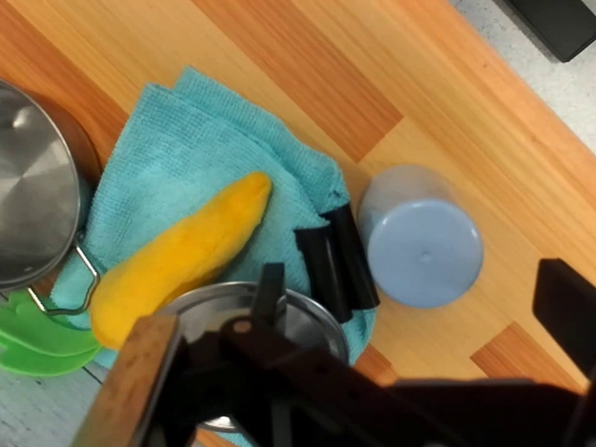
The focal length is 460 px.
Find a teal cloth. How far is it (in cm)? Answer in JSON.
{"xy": [198, 139], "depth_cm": 21.0}
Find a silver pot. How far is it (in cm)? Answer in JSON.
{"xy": [11, 192], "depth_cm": 22.8}
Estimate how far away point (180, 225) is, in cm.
19.0
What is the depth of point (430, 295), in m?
0.165
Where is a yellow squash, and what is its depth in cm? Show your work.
Pixel: (179, 263)
Edge pixels: (91, 326), (268, 197)
Apparent size = √((268 - 91)² + (326 - 197)²) = 219 px
Actual size ≈ 9.1 cm
Depth = focal length · actual size / apparent size = 460 · 9.1 / 219 = 19.1 cm
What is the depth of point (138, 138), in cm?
20.5
